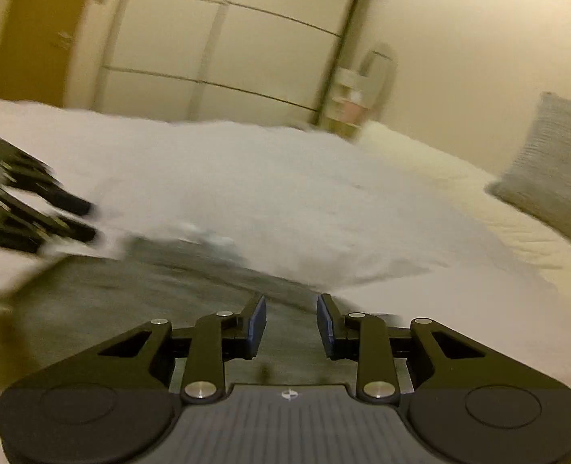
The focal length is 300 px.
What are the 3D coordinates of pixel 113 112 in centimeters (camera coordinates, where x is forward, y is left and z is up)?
(181.8, 129.0, 88.6)

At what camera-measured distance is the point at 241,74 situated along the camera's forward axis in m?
1.946

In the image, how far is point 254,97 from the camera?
6.734 feet

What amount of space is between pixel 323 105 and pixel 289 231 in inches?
82.31

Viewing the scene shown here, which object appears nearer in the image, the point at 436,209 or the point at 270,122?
the point at 436,209

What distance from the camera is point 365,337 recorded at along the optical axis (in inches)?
3.05

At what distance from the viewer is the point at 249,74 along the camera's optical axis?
77.19 inches

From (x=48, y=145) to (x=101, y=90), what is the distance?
1.591m

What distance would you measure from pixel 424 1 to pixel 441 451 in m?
1.953

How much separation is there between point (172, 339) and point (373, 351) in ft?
0.188

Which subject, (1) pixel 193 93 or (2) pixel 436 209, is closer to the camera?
(2) pixel 436 209

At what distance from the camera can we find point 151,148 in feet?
2.003

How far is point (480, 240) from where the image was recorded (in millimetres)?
485

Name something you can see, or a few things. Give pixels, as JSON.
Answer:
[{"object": "garment", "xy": [152, 282]}]

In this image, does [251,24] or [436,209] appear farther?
[251,24]

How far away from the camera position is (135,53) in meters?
1.653

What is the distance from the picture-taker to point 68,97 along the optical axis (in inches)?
64.34

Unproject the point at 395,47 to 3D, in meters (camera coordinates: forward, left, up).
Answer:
(1.440, -0.650, 1.111)
